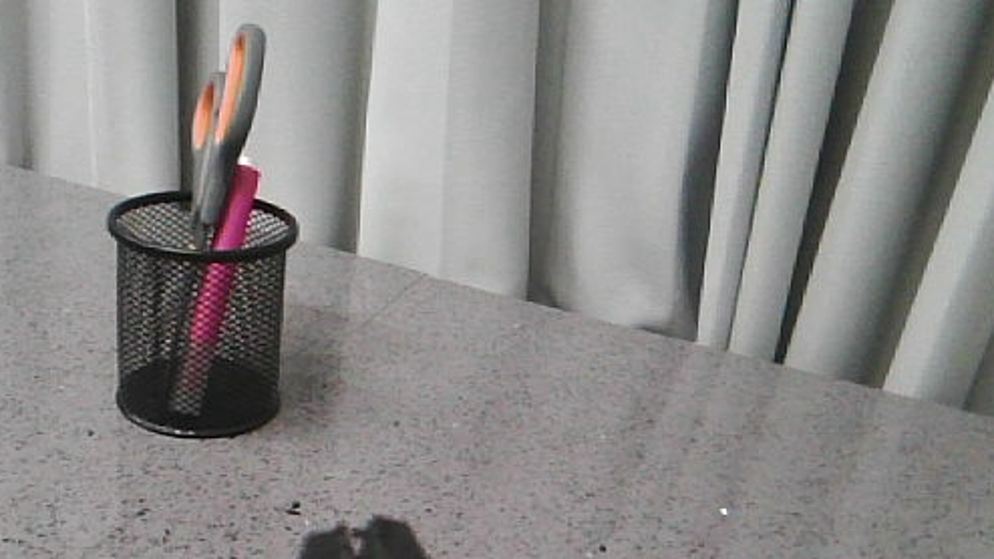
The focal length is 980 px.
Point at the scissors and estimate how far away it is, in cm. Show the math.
Pixel: (228, 101)
Endpoints: (191, 216), (252, 25)
Span in the image = √((252 − 191)² + (216 − 25)²) = 201 px
Physical span ≈ 9.8 cm
Depth = focal length × physical span ÷ span in the image = 980 × 9.8 ÷ 201 = 47.8 cm
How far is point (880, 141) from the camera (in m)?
0.580
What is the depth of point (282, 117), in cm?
70.8
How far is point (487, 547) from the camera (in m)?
0.416
